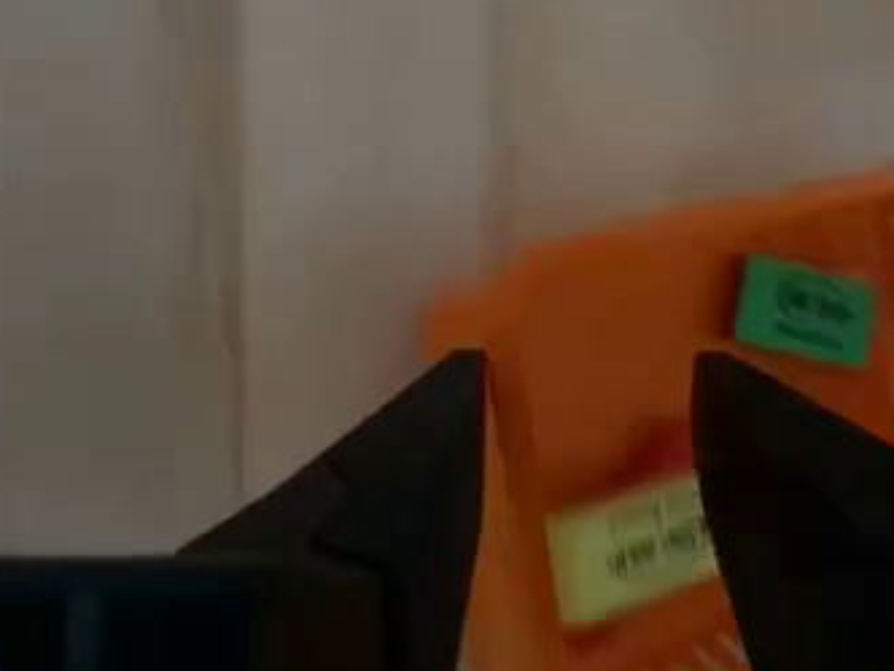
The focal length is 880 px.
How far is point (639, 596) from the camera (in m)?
0.176
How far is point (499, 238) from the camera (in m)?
0.172
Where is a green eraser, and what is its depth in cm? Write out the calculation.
Location: (803, 313)
Opposite edges: (798, 354), (816, 269)
Size in pixels = sqrt((816 - 798)^2 + (354 - 269)^2) = 87 px
Physical size: about 2.0 cm
Distance = focal length * physical size / size in pixels = 880 * 2.0 / 87 = 20.2 cm
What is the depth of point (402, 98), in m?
0.161
